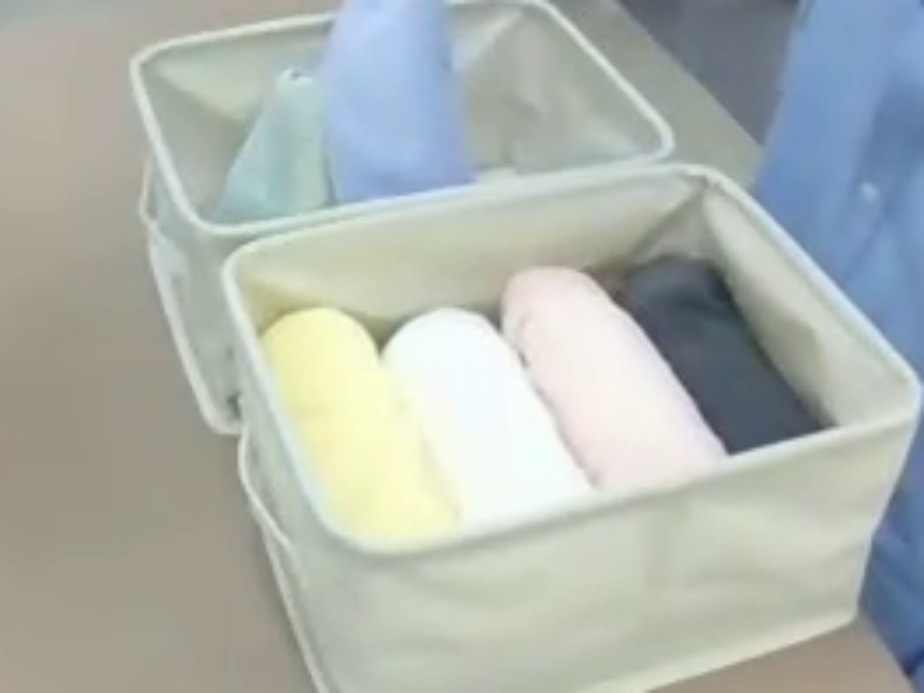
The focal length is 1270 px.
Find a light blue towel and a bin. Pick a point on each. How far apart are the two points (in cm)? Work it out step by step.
Light blue towel: pixel (397, 124), depth ≈ 66.6 cm
Bin: pixel (614, 596), depth ≈ 52.8 cm
Gap across the image ≈ 25.9 cm
Depth gap = 66.6 − 52.8 = 13.8 cm
Distance = √(gap across the image² + depth gap²) = √(25.9² + 13.8²) = 29.3 cm
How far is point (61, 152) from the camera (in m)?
0.934
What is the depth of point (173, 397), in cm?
74.6
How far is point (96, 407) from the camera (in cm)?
74.2
